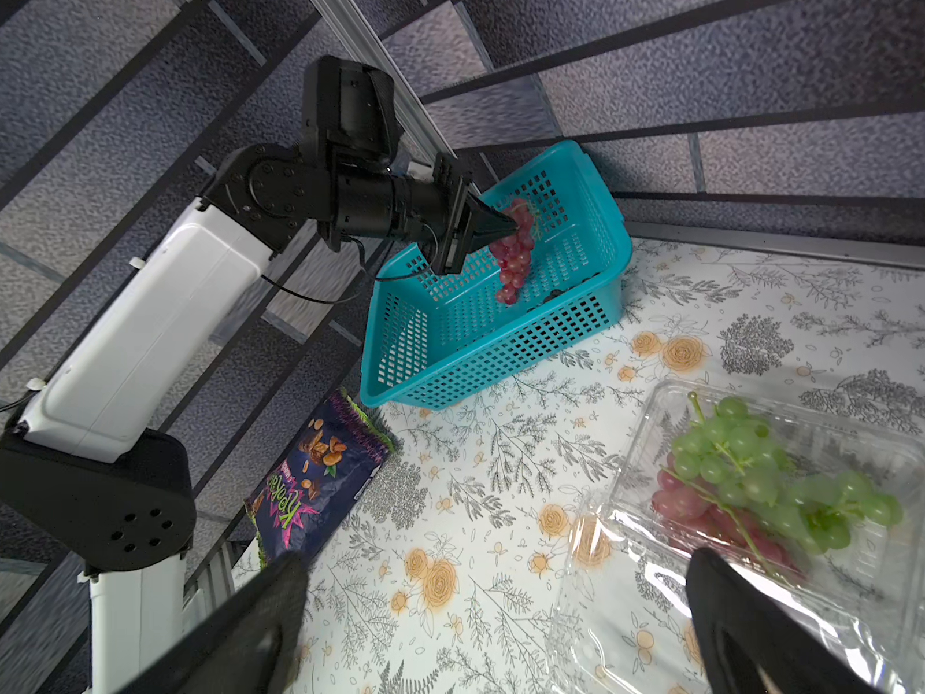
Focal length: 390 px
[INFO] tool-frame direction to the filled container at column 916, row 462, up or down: Down.
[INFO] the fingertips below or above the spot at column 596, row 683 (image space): Above.
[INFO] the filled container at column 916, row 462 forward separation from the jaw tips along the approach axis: 14.7 centimeters.
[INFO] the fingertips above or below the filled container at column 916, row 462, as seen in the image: Below.
